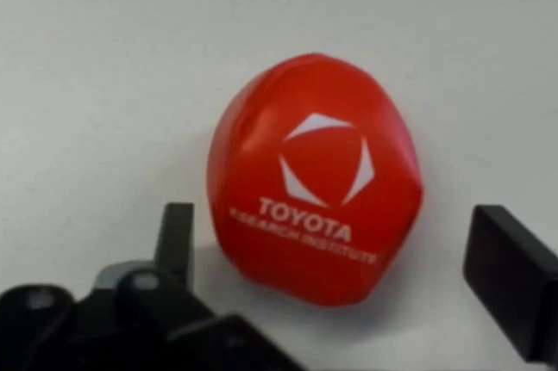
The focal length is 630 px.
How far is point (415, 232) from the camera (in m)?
0.18
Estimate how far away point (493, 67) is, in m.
0.18
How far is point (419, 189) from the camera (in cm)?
13.4
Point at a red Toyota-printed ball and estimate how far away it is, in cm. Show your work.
Pixel: (314, 168)
Edge pixels: (263, 283), (363, 72)
Span in the image = √((363 - 263)² + (283 - 72)²) = 233 px
Actual span ≈ 5.1 cm
Depth = focal length · actual span / span in the image = 630 · 5.1 / 233 = 13.8 cm
